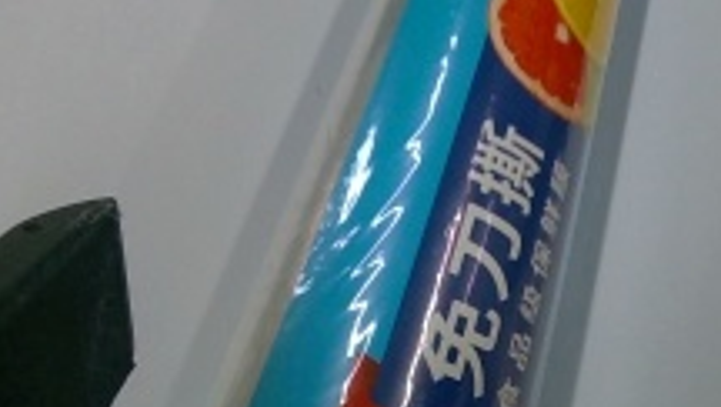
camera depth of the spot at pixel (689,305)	16.7 cm
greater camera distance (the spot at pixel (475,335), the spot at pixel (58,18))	the spot at pixel (58,18)
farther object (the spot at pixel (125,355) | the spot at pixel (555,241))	the spot at pixel (555,241)
